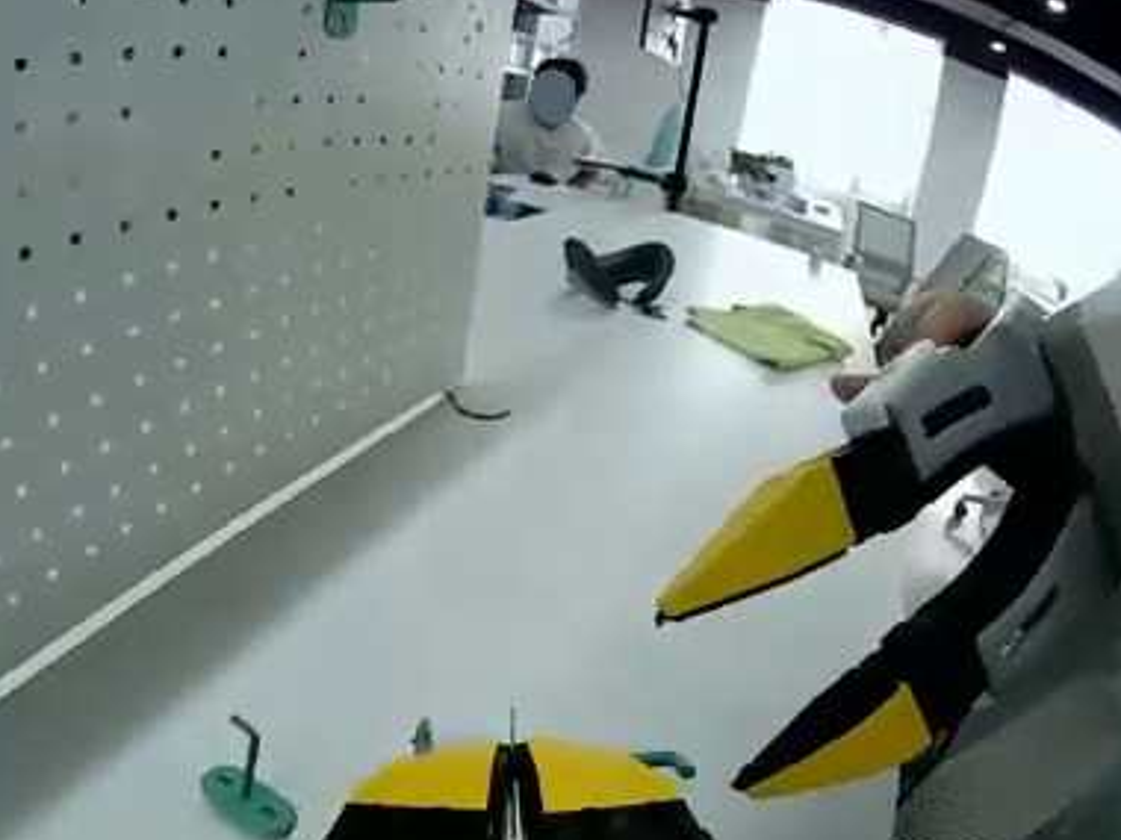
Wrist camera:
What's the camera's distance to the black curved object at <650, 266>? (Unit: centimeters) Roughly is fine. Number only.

89

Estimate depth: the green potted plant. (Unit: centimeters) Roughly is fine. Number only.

337

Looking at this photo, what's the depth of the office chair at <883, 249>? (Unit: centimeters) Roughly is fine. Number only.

323

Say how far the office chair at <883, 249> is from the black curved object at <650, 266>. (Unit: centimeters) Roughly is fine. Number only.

332

